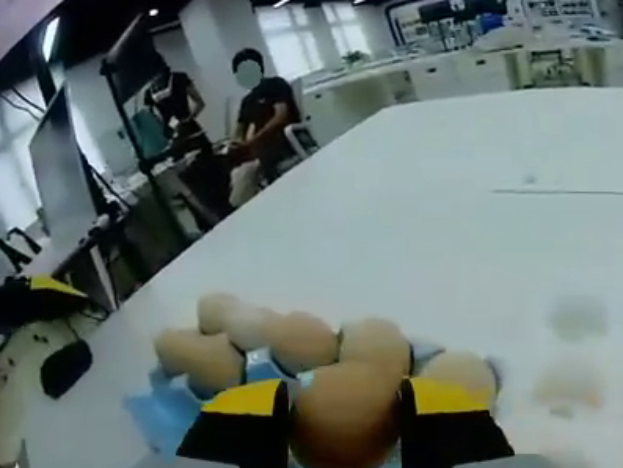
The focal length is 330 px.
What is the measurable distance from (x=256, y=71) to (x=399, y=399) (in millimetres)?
2228

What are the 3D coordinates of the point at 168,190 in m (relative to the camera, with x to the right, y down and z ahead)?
(-0.896, -0.263, 1.924)

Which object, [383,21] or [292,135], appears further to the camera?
[383,21]

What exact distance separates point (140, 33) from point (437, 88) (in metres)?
2.122

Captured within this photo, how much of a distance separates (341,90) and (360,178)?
2767mm

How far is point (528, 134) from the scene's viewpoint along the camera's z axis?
45.0cm

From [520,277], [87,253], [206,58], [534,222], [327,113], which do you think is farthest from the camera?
[206,58]

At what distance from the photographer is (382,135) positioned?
71.4 centimetres

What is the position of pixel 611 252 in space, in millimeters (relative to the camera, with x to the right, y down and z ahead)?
(247, 17, 191)

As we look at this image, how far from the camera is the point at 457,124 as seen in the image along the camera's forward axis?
61.0 cm

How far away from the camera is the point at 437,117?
0.709 m

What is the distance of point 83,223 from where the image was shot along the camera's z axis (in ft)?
1.463

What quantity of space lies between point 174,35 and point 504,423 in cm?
559.6

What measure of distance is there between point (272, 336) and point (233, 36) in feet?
14.442

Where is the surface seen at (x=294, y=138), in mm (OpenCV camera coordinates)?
(-105, -546, 1858)

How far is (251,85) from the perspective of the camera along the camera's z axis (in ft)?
6.624

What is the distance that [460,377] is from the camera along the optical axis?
134mm

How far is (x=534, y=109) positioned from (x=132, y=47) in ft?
5.387

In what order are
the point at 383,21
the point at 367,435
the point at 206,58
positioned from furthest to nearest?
the point at 383,21 → the point at 206,58 → the point at 367,435

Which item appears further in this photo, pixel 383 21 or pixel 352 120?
pixel 383 21

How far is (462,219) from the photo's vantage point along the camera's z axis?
0.325 meters

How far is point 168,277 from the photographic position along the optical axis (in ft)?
1.569

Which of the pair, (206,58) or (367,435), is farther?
(206,58)
